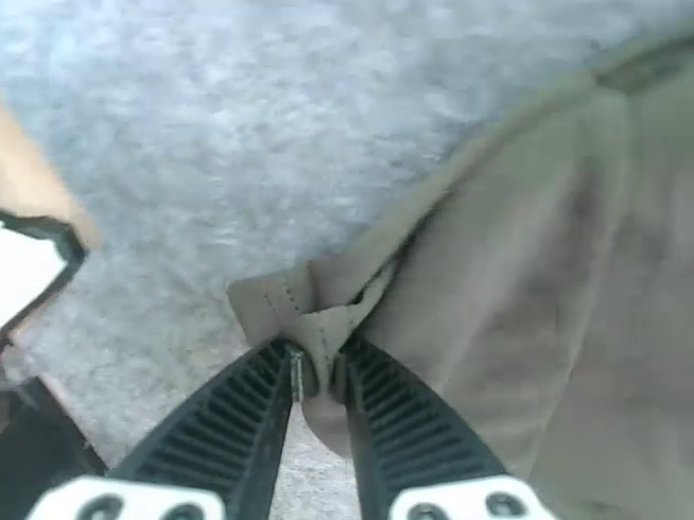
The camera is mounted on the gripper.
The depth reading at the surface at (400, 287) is 14 cm.
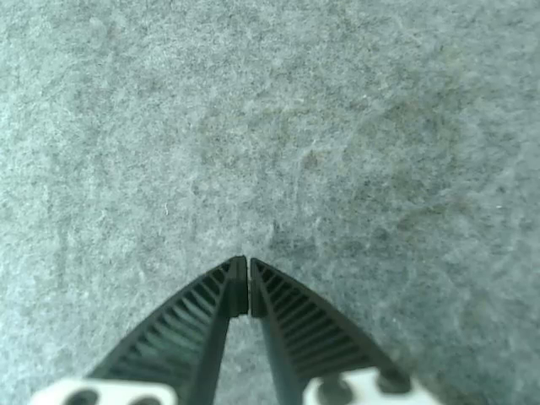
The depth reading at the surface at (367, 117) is 17 cm.
